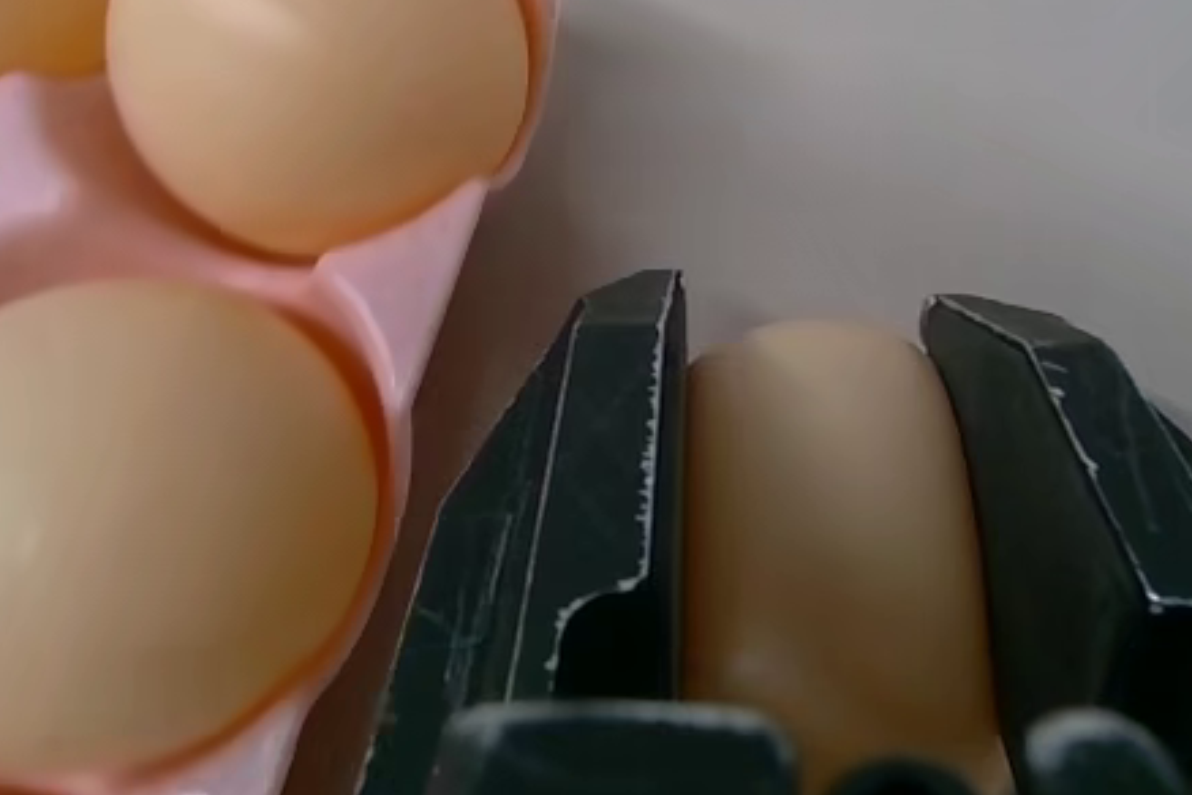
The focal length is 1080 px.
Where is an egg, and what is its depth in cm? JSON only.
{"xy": [129, 466], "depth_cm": 7.5}
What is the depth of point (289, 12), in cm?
9.2
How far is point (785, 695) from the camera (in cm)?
7.3
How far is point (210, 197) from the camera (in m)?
0.096
